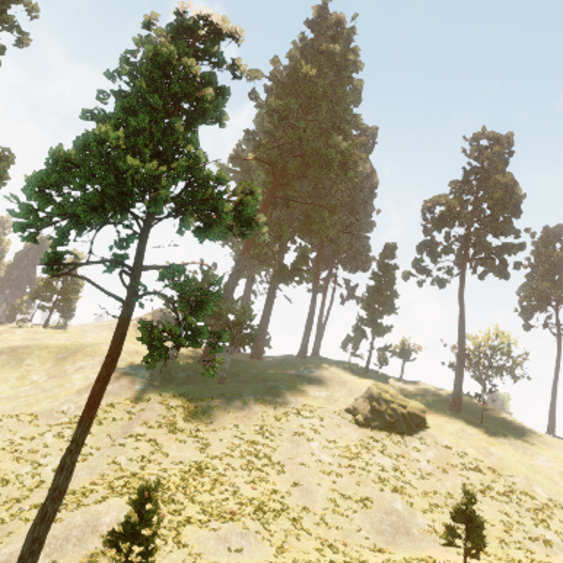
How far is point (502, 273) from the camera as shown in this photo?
54.5 meters

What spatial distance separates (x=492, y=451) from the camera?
37.4 metres

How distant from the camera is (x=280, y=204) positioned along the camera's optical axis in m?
60.5

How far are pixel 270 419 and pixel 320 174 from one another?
29713mm

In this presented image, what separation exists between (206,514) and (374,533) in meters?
8.82

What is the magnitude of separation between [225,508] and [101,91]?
2068 centimetres

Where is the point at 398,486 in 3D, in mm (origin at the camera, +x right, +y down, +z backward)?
(7205, 12059, -30119)

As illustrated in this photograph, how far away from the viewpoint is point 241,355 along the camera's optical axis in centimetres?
6868

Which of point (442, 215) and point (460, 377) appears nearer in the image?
point (460, 377)

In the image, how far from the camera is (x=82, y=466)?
2979cm

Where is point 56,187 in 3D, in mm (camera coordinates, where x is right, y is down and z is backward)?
(-7113, -3079, -14919)

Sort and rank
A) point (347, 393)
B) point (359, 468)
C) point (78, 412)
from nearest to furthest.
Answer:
point (359, 468) → point (78, 412) → point (347, 393)

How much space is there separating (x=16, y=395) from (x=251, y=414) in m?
18.3

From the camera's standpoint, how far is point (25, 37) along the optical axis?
3590 centimetres

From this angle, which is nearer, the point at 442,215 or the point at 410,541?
the point at 410,541

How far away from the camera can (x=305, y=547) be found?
24.1 meters

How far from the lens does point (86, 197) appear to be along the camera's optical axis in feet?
52.9

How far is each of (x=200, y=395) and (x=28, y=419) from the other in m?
11.7

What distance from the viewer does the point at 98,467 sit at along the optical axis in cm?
2903

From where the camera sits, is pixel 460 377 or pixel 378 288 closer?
pixel 460 377

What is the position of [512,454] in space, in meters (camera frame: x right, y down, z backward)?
(18.25, 13.21, -38.21)

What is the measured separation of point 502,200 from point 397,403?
1139 inches

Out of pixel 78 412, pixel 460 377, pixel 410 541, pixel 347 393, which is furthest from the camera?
pixel 460 377
